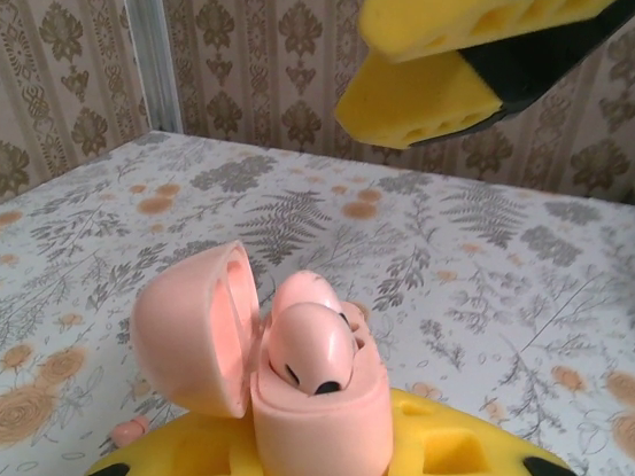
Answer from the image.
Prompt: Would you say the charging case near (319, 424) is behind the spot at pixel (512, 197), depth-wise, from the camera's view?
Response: no

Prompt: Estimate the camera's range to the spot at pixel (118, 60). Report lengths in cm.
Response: 69.6 cm

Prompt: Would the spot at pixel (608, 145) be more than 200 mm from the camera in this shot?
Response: yes

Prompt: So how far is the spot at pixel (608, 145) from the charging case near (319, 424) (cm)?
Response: 63.9 cm

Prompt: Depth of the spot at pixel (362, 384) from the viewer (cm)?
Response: 6.1 cm

